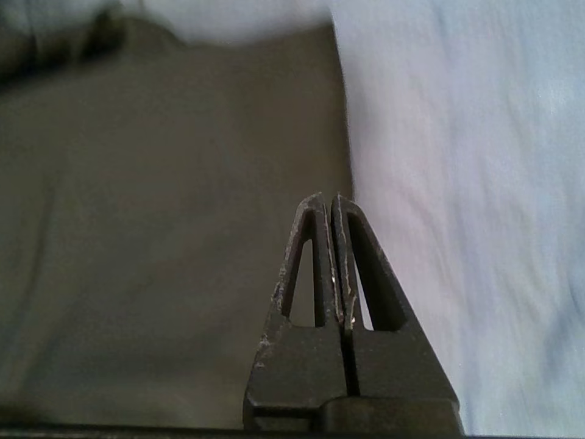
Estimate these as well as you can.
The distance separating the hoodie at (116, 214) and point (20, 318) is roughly 8.0 centimeters.
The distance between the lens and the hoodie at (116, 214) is 21.6 centimeters.
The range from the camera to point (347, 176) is 22.7 centimeters.
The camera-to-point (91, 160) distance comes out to 21.9 centimeters.
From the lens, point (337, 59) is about 23.4 centimeters away.
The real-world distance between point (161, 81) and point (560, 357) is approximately 30.4 centimeters.
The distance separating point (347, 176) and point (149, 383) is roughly 15.8 centimeters.
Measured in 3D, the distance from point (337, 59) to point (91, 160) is 15.4 centimeters.
